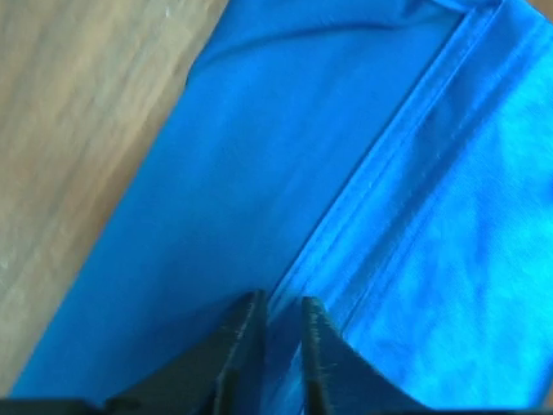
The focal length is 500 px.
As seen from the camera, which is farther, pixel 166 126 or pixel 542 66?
pixel 542 66

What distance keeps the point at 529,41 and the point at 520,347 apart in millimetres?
109

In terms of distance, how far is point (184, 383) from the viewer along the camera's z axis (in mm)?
83

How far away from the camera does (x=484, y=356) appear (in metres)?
0.177

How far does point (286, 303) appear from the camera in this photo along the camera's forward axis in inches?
6.03

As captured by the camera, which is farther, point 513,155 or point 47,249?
point 513,155

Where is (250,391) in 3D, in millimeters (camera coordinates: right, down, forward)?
(-4, 29, 79)

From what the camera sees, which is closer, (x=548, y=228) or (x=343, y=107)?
(x=343, y=107)

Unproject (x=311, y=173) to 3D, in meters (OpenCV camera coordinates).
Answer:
(0.011, -0.010, 0.152)

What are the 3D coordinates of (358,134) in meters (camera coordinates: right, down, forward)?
(0.026, -0.022, 0.155)

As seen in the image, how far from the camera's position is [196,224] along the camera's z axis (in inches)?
5.74

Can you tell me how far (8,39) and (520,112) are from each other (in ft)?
0.517

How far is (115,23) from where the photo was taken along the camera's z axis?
0.140m

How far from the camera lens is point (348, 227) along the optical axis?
0.157 metres

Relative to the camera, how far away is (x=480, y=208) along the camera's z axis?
0.560ft

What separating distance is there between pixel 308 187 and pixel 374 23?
54mm

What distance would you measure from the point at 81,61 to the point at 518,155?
0.142 meters

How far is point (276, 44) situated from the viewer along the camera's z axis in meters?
0.146

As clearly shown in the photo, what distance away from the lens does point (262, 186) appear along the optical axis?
149mm

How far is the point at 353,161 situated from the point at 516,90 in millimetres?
64

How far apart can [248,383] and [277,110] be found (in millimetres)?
87
